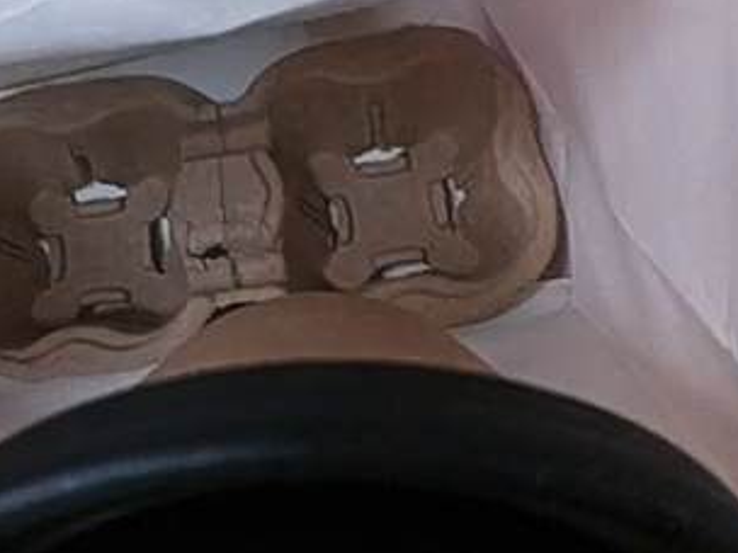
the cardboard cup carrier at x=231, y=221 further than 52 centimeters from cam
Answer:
no
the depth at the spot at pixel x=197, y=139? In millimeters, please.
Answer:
approximately 241 millimeters
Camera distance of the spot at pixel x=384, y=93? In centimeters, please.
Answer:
approximately 23.1 centimeters
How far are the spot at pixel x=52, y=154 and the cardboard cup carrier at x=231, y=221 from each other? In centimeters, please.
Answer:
approximately 6.3 centimeters
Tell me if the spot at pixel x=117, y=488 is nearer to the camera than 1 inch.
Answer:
no
